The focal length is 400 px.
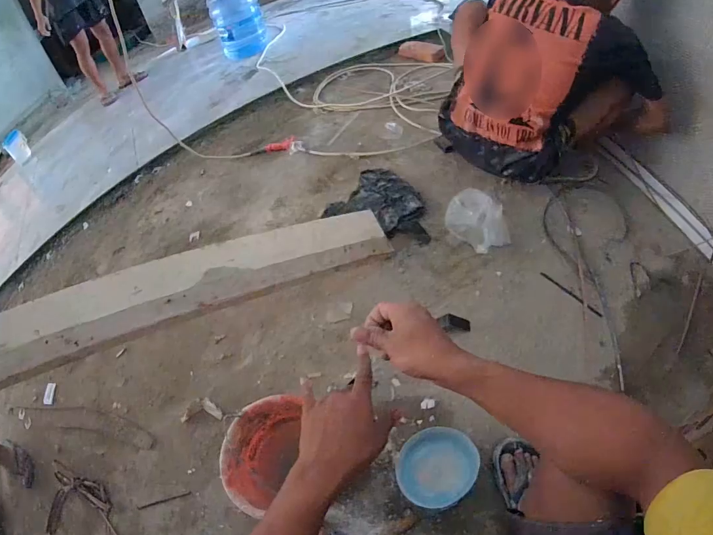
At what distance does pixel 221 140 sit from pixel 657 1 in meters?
1.623

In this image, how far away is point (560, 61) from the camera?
758 millimetres

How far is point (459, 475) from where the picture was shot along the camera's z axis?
71.6 cm

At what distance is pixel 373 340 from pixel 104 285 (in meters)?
0.593

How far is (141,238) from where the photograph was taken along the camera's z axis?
135.7 centimetres

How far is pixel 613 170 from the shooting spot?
1.129 meters

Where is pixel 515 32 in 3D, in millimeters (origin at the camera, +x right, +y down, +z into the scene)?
(350, -558, 769)

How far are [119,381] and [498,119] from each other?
130.0cm

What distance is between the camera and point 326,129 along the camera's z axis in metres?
1.479

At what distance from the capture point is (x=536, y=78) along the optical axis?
0.792 metres

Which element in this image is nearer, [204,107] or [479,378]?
[479,378]

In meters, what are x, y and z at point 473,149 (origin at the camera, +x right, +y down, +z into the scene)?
(0.319, -0.336, 1.061)

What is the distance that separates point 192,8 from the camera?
290.0 centimetres

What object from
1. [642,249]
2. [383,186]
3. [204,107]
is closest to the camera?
[642,249]

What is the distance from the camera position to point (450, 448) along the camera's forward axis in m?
0.737

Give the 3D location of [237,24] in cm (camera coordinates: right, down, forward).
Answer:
(-67.0, -134.4, 185.2)

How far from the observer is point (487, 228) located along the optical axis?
3.246 feet

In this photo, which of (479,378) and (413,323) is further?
(413,323)

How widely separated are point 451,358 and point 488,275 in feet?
2.274

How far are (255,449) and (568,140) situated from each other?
1.083m

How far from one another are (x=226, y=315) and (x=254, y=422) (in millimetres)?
418

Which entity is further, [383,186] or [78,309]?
[383,186]

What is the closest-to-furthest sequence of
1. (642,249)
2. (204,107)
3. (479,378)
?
(479,378), (642,249), (204,107)
